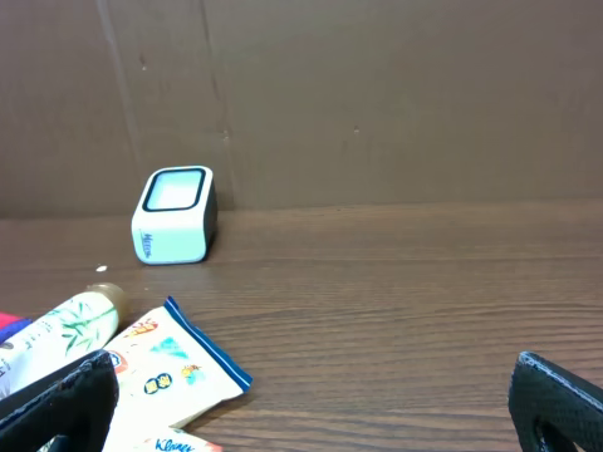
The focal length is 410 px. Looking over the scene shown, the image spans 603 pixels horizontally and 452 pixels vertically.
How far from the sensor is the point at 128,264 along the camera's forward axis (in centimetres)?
52.2

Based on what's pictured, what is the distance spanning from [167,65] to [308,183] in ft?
0.852

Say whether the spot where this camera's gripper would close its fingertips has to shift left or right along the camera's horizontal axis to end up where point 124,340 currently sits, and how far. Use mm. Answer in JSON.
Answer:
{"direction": "left", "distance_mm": 143}

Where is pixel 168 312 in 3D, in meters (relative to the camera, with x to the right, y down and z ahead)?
(-0.117, 0.076, 0.362)

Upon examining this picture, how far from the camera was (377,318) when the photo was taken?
0.386 metres

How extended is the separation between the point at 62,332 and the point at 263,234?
0.294 m

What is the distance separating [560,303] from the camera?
38.2 centimetres

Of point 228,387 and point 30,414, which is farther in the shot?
point 228,387

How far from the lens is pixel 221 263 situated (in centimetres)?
50.5

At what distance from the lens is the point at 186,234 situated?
490 mm

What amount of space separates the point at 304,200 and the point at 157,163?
0.771ft

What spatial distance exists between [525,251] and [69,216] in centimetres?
68.9

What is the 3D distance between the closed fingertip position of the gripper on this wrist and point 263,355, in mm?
273

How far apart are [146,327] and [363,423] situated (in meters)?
0.190

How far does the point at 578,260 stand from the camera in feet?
1.450

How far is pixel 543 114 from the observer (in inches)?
21.61

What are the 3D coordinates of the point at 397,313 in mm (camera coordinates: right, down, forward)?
(93, 84, 391)

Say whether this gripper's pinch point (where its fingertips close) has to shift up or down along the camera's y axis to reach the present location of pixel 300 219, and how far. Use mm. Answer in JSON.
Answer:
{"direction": "up", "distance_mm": 45}

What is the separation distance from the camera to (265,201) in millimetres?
647

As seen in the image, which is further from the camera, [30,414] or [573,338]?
[573,338]

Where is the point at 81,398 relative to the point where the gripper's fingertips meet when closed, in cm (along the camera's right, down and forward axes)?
(-4.6, 0.0, -1.2)

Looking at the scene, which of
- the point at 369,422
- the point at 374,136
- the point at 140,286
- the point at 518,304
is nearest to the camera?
the point at 369,422

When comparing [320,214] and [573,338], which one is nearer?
[573,338]

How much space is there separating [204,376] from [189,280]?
0.190 metres

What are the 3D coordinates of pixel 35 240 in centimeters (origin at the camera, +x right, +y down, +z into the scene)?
(-39.5, 2.1, 61.1)

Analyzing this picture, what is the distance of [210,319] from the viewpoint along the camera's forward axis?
40.6 cm

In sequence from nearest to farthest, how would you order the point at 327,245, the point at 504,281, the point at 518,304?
1. the point at 518,304
2. the point at 504,281
3. the point at 327,245
